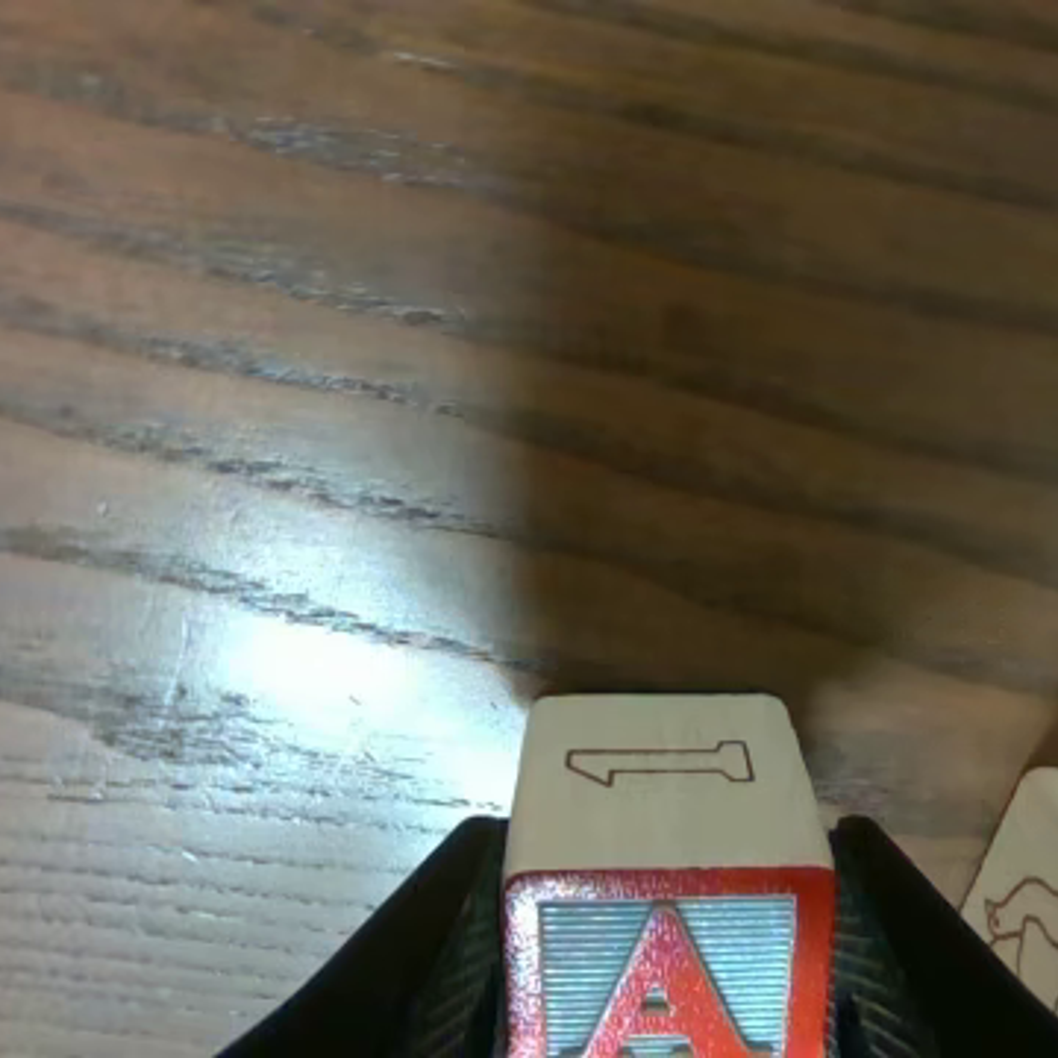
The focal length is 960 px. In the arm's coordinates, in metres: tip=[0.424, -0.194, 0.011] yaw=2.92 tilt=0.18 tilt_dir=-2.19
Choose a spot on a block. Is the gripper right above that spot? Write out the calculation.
Block: pixel (668, 871)
Spot straight below the gripper: (650, 867)
Offset right in the picture ≈ 0.001 m
Offset up in the picture ≈ 0.008 m
Picture right, in the arm's axes = (cos(yaw), sin(yaw)) = (cos(2.92), sin(2.92)) = (-0.976, 0.220)
Picture up, in the arm's axes = (-sin(yaw), cos(yaw)) = (-0.220, -0.976)
Move = offset right × picture right + offset up × picture up = 0.001 × (-0.976, 0.220) + 0.008 × (-0.220, -0.976) = (-0.003, -0.008) m
Target = tip + move = (0.424, -0.194) + (-0.003, -0.008) = (0.421, -0.202) m
Distance to move = √((-0.003)² + (-0.008)²) = 0.009 m
Lined up (within 0.02 m)? 0.009 < 0.02, so yes
